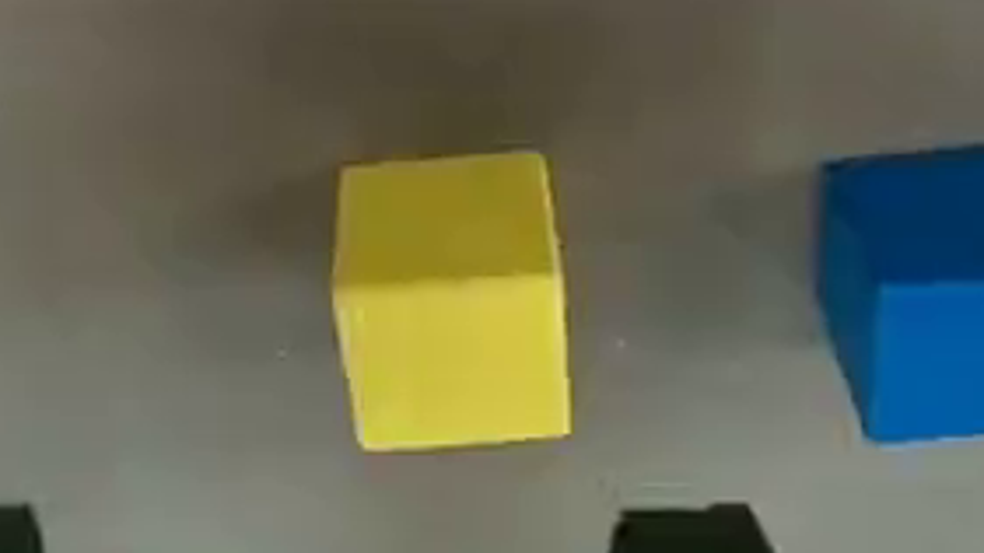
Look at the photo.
Measured across, the yellow cube seen at (449, 253) comes to 4.9 centimeters.
From the viewpoint of this photo, the yellow cube seen at (449, 253) is 29.5 centimeters away.
